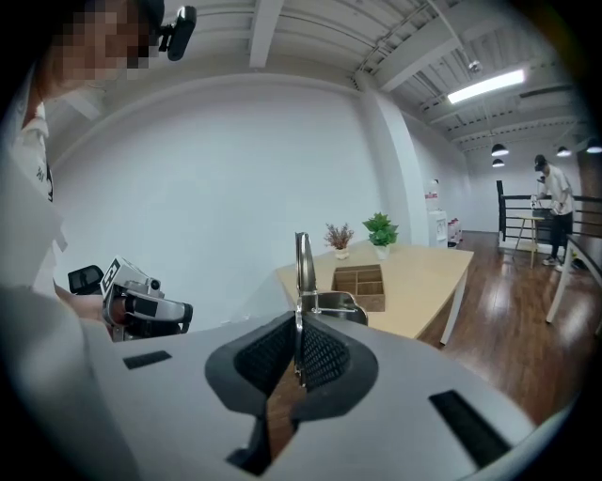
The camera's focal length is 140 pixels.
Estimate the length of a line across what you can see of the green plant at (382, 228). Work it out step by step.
Actual span ≈ 16.1 cm
Endpoints: (369, 234), (393, 224)
Apparent span = sqrt((393 - 369)^2 + (234 - 224)^2) = 26 px
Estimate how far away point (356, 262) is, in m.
0.898
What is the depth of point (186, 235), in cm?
90.7
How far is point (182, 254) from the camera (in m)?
0.903
